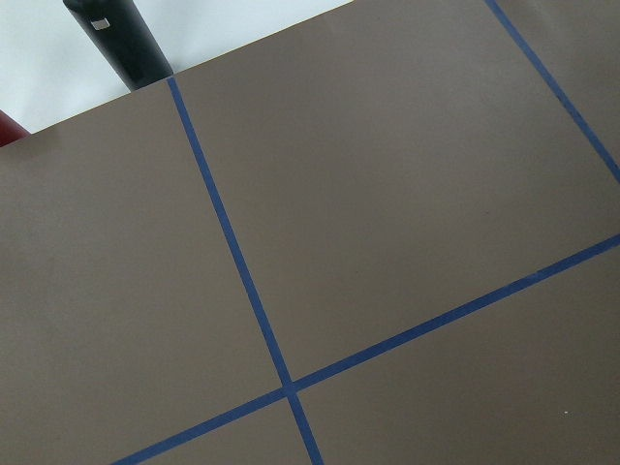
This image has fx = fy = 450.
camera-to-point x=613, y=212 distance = 46 cm
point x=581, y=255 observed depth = 45 cm
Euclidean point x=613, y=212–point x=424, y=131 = 21 cm
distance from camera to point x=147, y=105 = 55 cm
